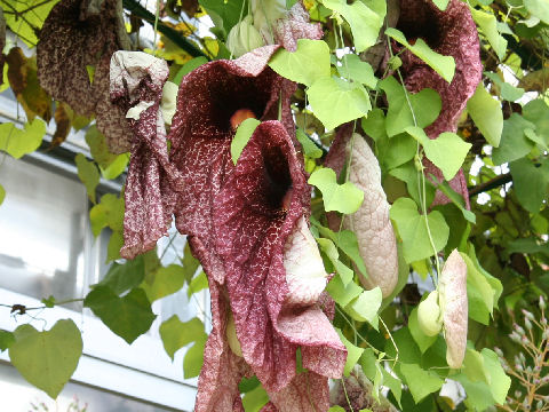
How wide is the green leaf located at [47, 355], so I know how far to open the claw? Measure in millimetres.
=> About 81 mm.
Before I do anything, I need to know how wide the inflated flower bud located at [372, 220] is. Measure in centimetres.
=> My estimate is 4.1 cm.
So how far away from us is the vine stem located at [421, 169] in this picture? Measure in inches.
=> About 57.1 in from the camera.
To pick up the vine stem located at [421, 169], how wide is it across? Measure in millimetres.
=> I'd say 3 mm.
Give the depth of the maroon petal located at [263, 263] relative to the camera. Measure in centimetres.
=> Depth: 125.8 cm.
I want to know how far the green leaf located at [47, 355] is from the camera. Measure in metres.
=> The green leaf located at [47, 355] sits about 1.729 m away.
